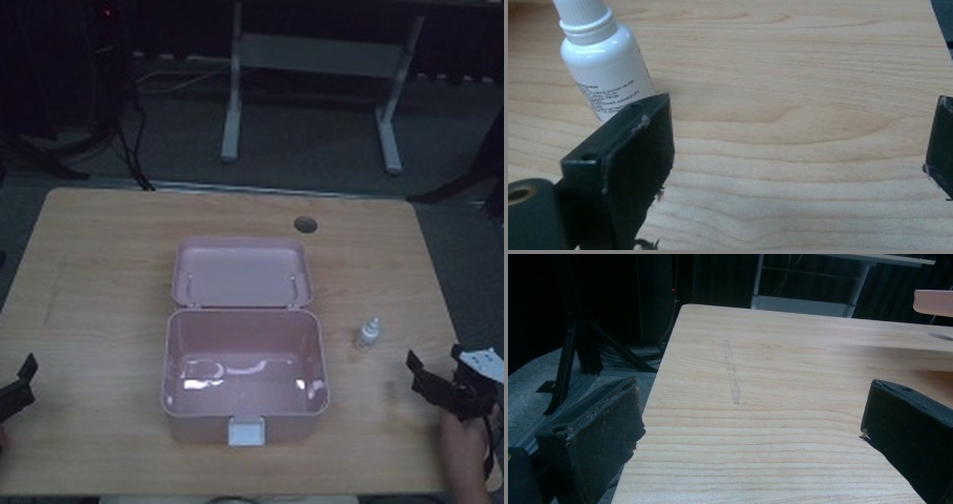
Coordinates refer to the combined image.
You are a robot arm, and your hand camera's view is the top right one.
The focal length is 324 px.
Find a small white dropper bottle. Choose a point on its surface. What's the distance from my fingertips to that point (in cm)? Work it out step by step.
Where the fingertips would meet: pixel (793, 123), depth ≈ 11.2 cm
Small white dropper bottle: pixel (595, 57), depth ≈ 13.7 cm
Ahead = object depth - fingertip depth = 13.7 - 11.2 = 2.5 cm
Right of the fingertips ≈ -8.2 cm
Down from the fingertips ≈ -2.6 cm
Total distance = sqrt(ahead^2 + right^2 + down^2) = sqrt(2.5^2 + (-8.2)^2 + (-2.6)^2) = 9.0 cm
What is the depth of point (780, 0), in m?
0.27
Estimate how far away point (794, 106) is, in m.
0.18
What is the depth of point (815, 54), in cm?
21.0
